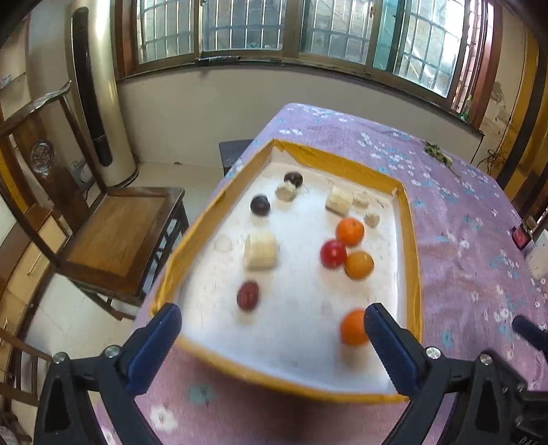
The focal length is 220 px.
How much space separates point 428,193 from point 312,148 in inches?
10.54

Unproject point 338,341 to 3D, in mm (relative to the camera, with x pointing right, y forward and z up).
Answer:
(60, 177, -108)

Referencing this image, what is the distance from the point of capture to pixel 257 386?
0.15 metres

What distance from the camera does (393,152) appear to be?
1.618ft

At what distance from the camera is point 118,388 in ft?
0.13

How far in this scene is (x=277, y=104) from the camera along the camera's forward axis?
1.24 m

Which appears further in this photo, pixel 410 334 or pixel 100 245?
pixel 100 245

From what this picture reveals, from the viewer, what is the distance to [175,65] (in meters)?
1.12

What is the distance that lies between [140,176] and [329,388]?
196.9 cm

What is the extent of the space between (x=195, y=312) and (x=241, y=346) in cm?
5.3

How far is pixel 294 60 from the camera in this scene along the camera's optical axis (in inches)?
42.63

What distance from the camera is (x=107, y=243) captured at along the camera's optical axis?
0.56m

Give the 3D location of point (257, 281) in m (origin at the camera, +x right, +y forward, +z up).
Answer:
(-0.016, 0.214, -0.058)

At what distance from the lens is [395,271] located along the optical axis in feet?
0.79

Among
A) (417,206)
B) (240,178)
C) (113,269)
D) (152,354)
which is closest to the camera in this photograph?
(152,354)

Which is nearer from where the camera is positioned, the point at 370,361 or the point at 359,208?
the point at 370,361

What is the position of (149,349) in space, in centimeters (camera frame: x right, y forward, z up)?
(-4.9, 6.5, -4.8)

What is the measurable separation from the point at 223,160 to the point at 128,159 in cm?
117.2

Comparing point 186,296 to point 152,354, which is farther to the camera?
point 186,296

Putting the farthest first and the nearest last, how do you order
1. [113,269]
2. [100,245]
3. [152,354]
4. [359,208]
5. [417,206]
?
[100,245]
[113,269]
[417,206]
[359,208]
[152,354]

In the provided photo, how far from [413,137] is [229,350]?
78.7 cm

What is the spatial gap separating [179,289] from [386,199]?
0.33 meters

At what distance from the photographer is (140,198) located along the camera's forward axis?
0.71 meters
